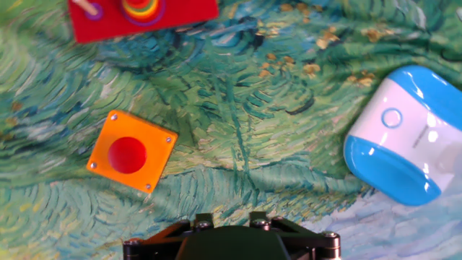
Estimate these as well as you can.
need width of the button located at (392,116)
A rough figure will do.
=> 25 millimetres
